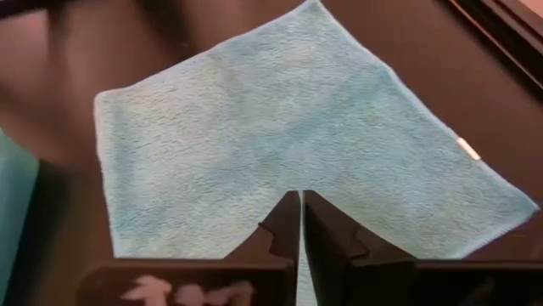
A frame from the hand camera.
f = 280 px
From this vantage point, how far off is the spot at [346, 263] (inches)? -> 2.3 in
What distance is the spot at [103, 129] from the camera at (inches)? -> 11.3 in
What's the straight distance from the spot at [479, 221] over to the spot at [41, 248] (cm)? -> 35.1 cm
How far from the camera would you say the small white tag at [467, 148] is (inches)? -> 8.7 in
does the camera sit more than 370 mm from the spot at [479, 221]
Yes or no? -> no
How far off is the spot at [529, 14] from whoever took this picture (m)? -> 0.250 m
